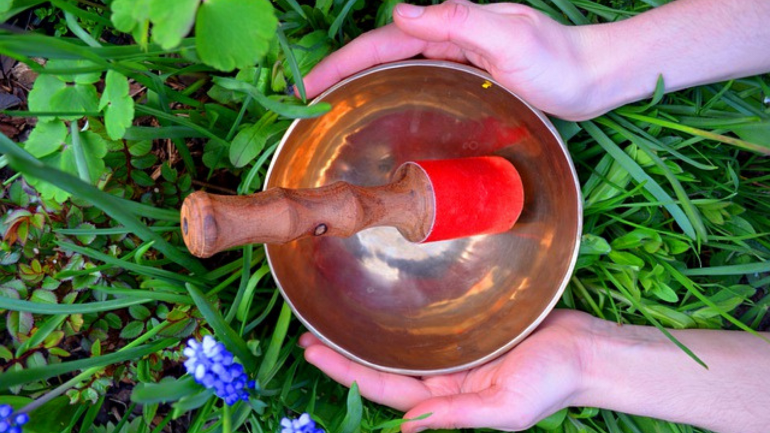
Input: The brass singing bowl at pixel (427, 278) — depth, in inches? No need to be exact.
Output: 24 inches
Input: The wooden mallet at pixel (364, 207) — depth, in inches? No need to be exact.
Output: 20 inches
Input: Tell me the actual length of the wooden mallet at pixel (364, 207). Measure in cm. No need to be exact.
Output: 18 centimeters
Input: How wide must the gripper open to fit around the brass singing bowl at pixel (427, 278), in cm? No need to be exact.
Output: 18 centimeters
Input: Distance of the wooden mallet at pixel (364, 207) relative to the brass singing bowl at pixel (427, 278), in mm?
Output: 107 millimeters
